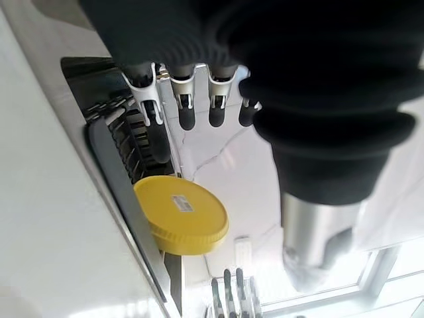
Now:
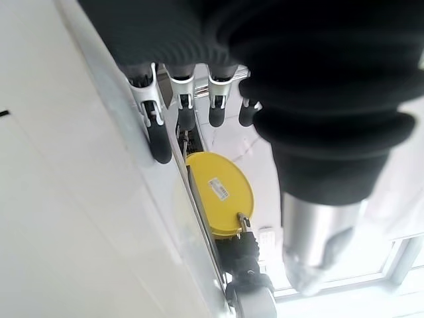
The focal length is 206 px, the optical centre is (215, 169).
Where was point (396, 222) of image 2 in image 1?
[373, 232]
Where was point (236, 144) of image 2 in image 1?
[208, 143]
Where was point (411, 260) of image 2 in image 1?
[388, 271]
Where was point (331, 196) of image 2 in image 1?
on the gripper
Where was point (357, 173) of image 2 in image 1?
on the gripper
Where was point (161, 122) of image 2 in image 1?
on the gripper
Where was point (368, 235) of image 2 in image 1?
hidden
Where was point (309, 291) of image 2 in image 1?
on the gripper
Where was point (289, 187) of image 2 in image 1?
on the gripper
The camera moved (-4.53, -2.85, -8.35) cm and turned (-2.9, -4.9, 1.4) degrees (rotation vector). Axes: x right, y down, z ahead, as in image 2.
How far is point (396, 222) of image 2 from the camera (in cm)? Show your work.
In image 1: (373, 232)
Lens distortion: small
Corrected for the turn = (373, 232) rotated by (2.9, 4.9, -1.4) degrees = (402, 221)
Disparity in x = 402 - 396 = 6 px, too small to triangulate
Estimated depth: about 103.9 cm
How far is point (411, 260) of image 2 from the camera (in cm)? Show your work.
In image 1: (388, 271)
Lens distortion: small
Corrected for the turn = (388, 271) rotated by (2.9, 4.9, -1.4) degrees = (418, 261)
Disparity in x = 418 - 411 = 7 px, too small to triangulate
Estimated depth: about 133.2 cm
